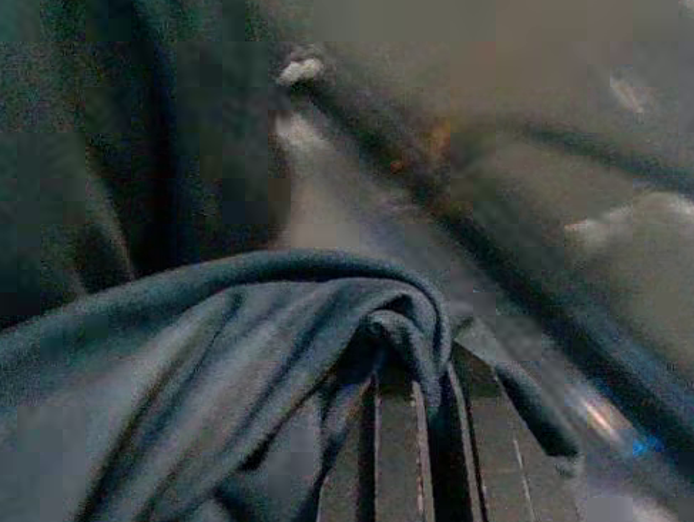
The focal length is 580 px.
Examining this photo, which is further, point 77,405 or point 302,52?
point 302,52

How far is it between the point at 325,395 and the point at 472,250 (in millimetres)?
163

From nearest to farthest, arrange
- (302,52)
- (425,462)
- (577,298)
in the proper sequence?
1. (425,462)
2. (577,298)
3. (302,52)

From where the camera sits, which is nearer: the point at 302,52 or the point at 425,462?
the point at 425,462

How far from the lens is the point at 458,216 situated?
10.07 inches

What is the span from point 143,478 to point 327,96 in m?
0.247

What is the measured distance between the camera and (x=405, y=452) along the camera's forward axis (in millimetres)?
75

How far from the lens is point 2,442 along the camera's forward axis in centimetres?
9.0

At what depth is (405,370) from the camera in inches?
3.65

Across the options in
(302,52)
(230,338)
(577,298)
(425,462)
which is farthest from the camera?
(302,52)

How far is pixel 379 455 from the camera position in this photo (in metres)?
0.075

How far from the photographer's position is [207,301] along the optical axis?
107 millimetres

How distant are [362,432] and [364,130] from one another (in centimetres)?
22.8

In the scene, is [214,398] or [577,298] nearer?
[214,398]

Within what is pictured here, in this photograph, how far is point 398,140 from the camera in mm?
283

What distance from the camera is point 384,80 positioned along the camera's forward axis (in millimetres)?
293

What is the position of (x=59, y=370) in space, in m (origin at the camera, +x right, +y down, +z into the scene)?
(-0.052, 0.020, 0.103)

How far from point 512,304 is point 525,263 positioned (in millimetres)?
19

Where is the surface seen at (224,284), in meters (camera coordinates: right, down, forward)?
(-0.024, 0.005, 0.113)

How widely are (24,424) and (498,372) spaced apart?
0.256 feet

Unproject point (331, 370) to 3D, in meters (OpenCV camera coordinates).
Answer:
(-0.003, 0.019, 0.099)

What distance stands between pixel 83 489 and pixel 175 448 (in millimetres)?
15

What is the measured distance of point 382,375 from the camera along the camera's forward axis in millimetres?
91
